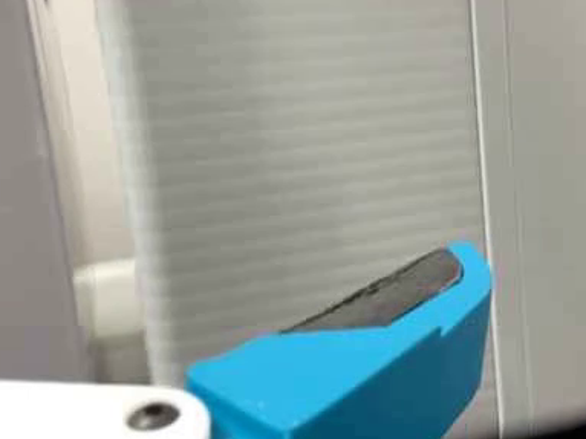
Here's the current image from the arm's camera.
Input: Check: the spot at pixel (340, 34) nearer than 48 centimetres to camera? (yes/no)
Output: yes
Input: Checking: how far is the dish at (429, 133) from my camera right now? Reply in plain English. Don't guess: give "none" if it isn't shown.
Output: none
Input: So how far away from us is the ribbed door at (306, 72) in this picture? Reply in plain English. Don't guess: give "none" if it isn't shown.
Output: I'd say 22 centimetres.
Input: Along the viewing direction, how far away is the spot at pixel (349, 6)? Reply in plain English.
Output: Looks like 22 centimetres.
